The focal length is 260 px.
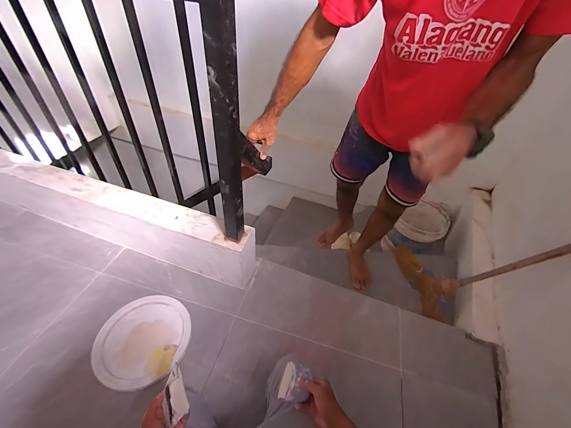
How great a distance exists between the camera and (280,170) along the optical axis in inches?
86.76

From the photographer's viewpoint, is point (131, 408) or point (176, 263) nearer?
point (131, 408)

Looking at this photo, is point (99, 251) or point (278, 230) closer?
point (99, 251)

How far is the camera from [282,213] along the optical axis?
2.241 m

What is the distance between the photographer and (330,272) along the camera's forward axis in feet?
4.217

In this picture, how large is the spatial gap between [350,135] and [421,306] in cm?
80.7

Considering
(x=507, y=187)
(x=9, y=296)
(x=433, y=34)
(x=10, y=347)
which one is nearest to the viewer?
(x=433, y=34)

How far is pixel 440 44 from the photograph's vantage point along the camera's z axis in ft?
1.811

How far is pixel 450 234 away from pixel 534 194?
647 mm

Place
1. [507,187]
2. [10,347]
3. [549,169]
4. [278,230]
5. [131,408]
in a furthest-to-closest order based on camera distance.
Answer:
[278,230] > [507,187] > [549,169] > [10,347] > [131,408]

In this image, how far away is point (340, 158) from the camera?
1.041m

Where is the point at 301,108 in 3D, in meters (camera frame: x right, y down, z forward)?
(0.112, -0.737, 1.818)

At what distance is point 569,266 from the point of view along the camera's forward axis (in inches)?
31.79

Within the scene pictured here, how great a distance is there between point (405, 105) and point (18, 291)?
1511 mm

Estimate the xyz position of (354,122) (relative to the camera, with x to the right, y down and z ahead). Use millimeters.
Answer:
(249, -334, 943)

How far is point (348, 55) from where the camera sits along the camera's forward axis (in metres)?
1.525

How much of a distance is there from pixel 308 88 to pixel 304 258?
112.1 cm

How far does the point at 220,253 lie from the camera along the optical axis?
0.955 m

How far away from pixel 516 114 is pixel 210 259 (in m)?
1.704

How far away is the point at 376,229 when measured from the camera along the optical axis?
44.73 inches

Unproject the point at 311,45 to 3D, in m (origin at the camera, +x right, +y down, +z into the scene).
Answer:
(0.065, -0.414, 0.637)

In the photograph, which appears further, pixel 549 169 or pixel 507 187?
pixel 507 187

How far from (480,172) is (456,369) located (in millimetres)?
1256
